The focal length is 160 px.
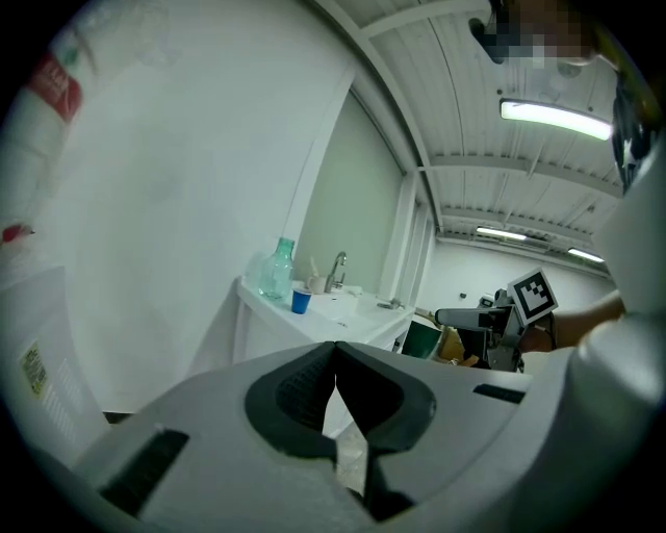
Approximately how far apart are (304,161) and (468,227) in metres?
4.677

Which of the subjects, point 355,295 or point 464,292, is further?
point 464,292

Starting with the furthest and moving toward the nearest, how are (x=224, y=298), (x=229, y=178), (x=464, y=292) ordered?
1. (x=464, y=292)
2. (x=224, y=298)
3. (x=229, y=178)

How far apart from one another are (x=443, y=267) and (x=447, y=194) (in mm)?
2176

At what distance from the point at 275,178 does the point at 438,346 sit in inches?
129.75

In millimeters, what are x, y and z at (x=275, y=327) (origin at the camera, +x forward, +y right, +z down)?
(390, -153, 168)

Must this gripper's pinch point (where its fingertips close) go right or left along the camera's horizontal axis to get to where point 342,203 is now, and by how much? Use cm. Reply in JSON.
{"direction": "right", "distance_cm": 7.5}

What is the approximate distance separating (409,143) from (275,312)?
2539mm

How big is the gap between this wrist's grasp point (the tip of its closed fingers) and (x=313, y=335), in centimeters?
26.1

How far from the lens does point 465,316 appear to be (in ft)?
0.592

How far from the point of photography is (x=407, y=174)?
6.987 feet

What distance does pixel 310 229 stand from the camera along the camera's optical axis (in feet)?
3.300

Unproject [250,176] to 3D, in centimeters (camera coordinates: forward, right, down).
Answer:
(53.9, -32.9, -35.4)

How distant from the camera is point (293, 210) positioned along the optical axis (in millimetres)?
724

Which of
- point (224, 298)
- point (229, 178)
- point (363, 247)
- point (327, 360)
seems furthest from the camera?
point (363, 247)

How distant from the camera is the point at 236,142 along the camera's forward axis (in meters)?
0.459

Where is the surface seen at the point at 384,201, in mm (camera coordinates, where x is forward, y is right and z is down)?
(1783, 632, -772)

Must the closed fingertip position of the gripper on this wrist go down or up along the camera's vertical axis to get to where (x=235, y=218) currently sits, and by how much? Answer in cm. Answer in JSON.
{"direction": "up", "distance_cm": 23.4}

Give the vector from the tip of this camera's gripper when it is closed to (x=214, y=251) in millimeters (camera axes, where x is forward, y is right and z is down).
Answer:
(392, -444, -103)

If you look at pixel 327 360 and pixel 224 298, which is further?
pixel 224 298

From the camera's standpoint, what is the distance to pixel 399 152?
1784 mm

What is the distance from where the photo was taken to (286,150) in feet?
2.035

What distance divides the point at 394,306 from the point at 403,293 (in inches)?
80.10

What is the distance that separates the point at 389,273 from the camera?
2074 millimetres

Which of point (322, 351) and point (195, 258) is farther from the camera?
point (195, 258)

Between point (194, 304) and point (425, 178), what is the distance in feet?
11.211

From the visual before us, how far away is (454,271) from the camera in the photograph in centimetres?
383.2
